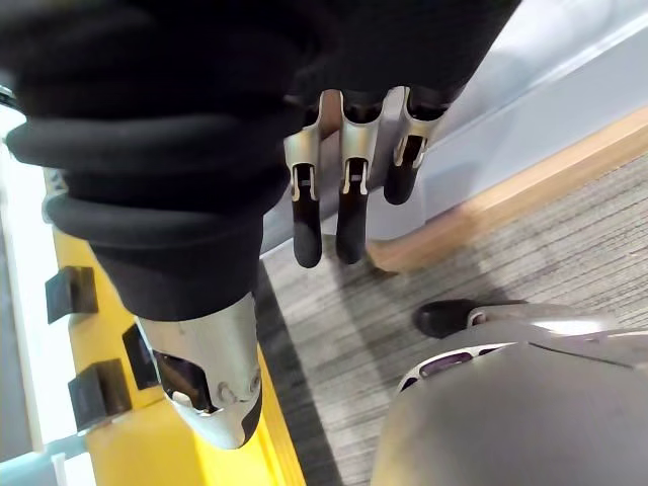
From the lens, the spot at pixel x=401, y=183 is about 5 in away.
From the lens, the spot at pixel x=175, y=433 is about 18 in away.
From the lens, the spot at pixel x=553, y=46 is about 6 in away.
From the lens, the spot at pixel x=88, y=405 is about 20 in away.
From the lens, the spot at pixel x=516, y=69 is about 6 in away.
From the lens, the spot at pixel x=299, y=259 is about 6 in away.
